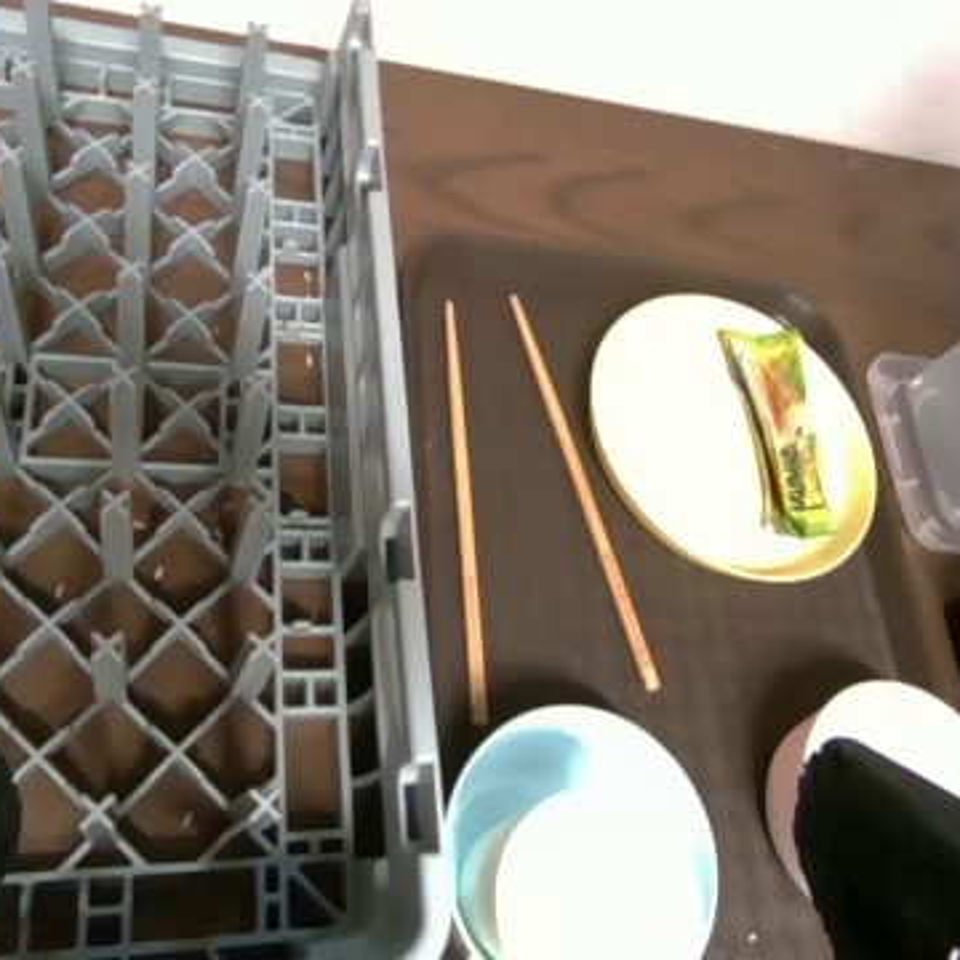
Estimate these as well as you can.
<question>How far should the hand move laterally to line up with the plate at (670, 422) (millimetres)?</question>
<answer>Right: 161 mm</answer>
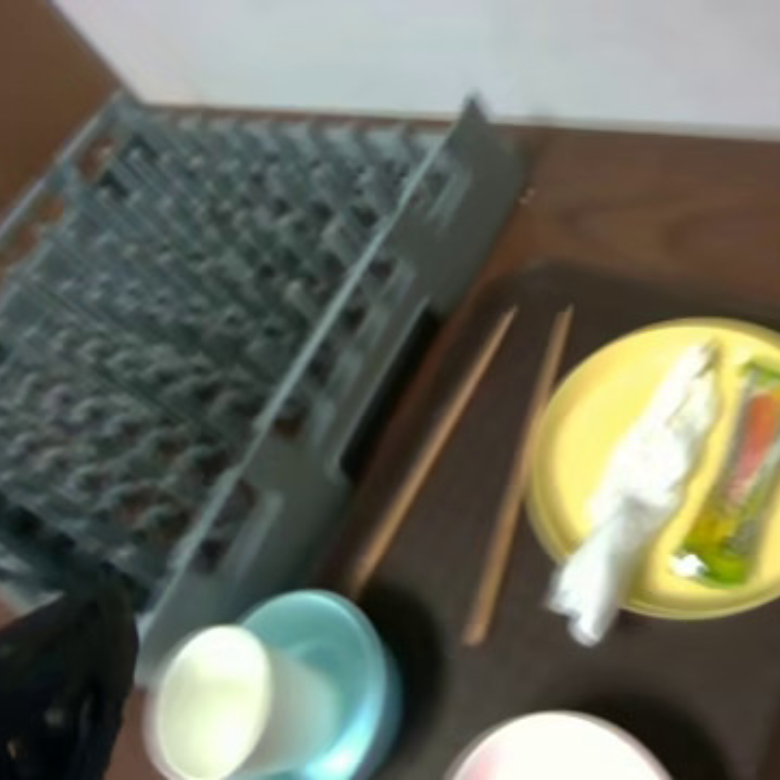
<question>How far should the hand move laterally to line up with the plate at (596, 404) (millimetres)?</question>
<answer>Right: 79 mm</answer>
